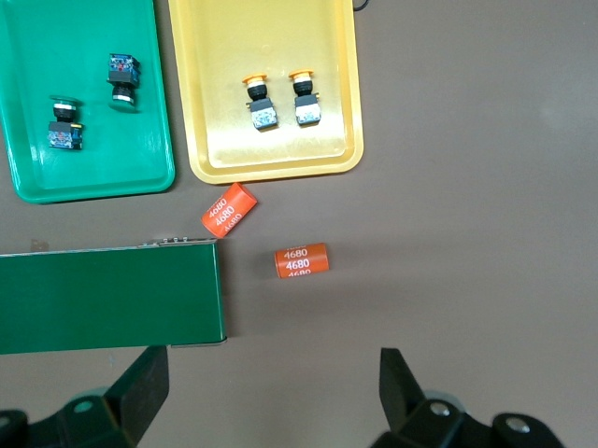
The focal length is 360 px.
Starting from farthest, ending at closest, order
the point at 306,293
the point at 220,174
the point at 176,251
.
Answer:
the point at 306,293 > the point at 220,174 > the point at 176,251

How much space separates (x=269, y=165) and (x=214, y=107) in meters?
0.124

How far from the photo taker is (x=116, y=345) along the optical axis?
53.5 centimetres

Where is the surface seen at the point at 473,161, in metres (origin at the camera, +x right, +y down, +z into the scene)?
(0.272, -0.102, 0.569)

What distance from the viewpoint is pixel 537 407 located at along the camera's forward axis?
24.40 inches

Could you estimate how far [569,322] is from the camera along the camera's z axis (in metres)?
0.601

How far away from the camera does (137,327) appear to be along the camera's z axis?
53.4cm

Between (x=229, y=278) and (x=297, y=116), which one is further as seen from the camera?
(x=229, y=278)

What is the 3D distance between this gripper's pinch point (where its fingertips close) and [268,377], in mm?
495

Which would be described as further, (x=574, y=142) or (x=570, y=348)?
(x=570, y=348)

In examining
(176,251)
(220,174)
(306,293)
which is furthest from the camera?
(306,293)

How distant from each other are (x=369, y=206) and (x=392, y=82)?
19.5 centimetres

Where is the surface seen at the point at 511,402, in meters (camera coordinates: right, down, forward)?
(0.363, 0.307, 0.619)

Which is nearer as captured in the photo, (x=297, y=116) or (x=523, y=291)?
(x=297, y=116)

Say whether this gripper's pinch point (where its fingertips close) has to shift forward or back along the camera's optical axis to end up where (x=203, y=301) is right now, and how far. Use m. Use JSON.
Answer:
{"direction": "forward", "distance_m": 0.370}

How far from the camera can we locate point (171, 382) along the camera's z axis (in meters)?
0.617

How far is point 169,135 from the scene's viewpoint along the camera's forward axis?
55.6 cm

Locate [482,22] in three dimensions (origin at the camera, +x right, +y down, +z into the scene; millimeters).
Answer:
(276, -309, 544)

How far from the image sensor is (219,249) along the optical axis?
58.9 centimetres

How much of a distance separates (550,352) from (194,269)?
60.3 cm

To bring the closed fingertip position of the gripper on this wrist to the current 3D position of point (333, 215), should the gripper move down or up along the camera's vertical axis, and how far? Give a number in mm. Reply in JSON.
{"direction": "up", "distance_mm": 76}

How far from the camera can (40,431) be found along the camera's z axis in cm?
10.2

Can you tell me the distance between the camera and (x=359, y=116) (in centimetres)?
54.2

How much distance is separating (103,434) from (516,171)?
2.083 ft

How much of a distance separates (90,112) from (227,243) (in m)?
0.298

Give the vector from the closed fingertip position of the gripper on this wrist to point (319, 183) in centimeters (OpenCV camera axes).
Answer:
(3.9, -12.7, 41.1)

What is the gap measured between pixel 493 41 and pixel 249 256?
505 millimetres
